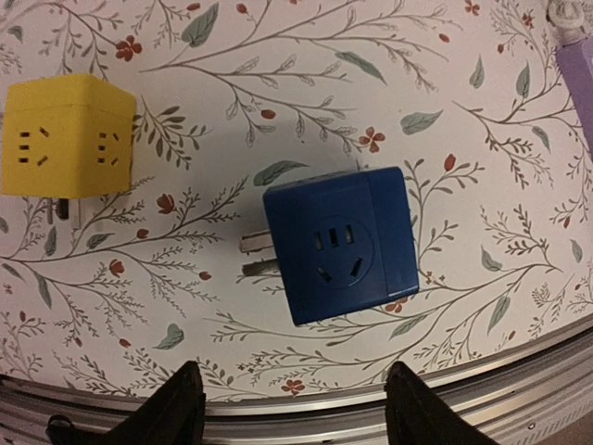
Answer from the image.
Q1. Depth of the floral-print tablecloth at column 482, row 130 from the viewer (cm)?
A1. around 18.0 cm

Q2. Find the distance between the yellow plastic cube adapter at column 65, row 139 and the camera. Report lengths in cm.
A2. around 11.4 cm

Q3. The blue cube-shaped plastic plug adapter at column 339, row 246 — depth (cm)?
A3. around 12.6 cm

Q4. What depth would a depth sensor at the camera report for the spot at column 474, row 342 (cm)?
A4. around 20.4 cm

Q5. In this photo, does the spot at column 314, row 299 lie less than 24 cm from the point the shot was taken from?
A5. yep

